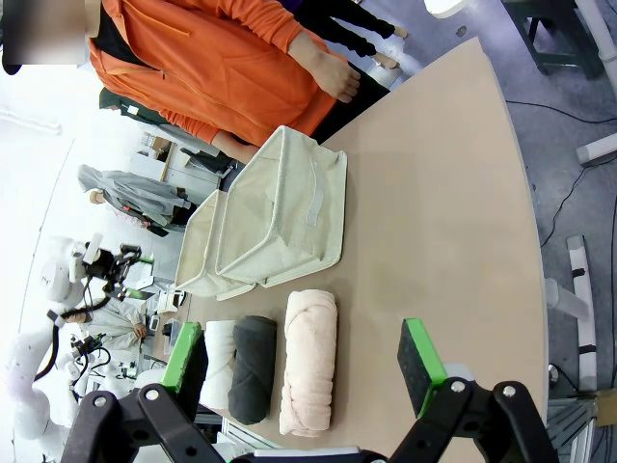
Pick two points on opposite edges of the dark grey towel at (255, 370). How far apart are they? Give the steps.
Actual size ≈ 7.8 cm
Endpoints: (233, 369), (274, 372)
Size in the image = √((274 - 233)² + (372 - 369)²) = 41 px
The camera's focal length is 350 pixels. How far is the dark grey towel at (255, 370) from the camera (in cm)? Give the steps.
Distance from the camera = focal length · actual size / size in the image = 350 · 7.8 / 41 = 66.6 cm
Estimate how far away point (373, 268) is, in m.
0.49
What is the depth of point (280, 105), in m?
0.78
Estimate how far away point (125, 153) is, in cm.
513.6
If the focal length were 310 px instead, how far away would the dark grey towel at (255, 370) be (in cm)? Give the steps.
Distance from the camera = focal length · actual size / size in the image = 310 · 7.8 / 41 = 59.0 cm
